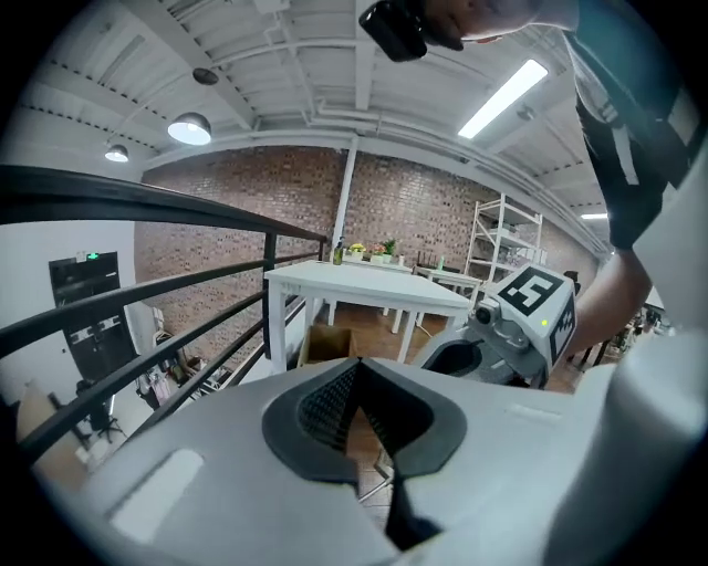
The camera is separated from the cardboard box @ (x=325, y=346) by 1.168 meters.
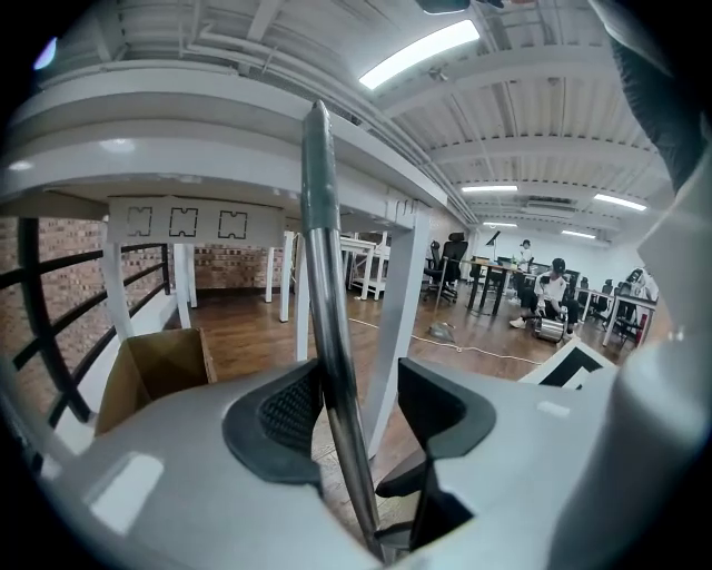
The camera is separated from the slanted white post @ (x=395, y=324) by 0.305 meters.
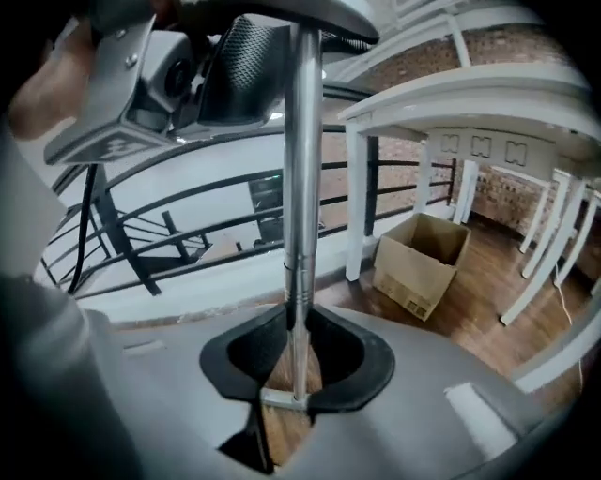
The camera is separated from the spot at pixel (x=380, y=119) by 0.298 meters.
